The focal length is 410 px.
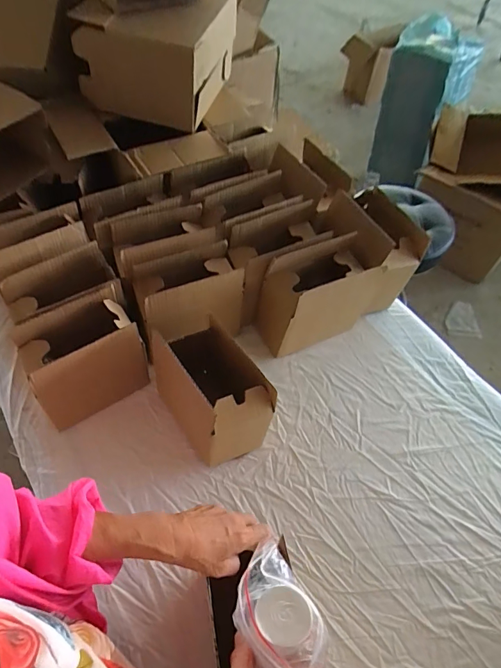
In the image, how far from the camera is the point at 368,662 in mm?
479

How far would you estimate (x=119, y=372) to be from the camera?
646 millimetres

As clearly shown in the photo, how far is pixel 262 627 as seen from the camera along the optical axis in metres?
0.251

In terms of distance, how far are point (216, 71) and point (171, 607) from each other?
0.950 meters

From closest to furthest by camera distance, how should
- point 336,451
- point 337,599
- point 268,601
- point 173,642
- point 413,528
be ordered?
point 268,601 → point 173,642 → point 337,599 → point 413,528 → point 336,451

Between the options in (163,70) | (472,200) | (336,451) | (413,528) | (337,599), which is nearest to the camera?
(337,599)

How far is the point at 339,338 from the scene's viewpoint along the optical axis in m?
0.849

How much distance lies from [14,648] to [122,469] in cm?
46.0

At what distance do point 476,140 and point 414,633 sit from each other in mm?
1936

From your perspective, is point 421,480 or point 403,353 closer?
point 421,480

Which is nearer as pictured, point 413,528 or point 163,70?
point 413,528

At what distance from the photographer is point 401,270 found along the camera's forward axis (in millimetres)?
835

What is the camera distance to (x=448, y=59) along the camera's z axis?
2056mm

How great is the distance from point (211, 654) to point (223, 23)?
1058 millimetres

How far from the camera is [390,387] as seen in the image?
2.556ft

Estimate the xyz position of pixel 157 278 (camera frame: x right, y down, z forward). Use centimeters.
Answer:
(-16.5, -8.7, 73.4)

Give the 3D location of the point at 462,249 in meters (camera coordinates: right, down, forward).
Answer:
(0.894, -0.324, 1.996)

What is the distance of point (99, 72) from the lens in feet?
2.757

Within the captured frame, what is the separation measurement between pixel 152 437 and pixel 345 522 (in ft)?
1.096

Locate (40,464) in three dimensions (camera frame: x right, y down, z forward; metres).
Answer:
(-0.340, 0.211, 0.603)

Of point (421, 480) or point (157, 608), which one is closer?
point (157, 608)

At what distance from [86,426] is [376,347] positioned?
0.563 m

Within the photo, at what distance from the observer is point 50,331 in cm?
62.1
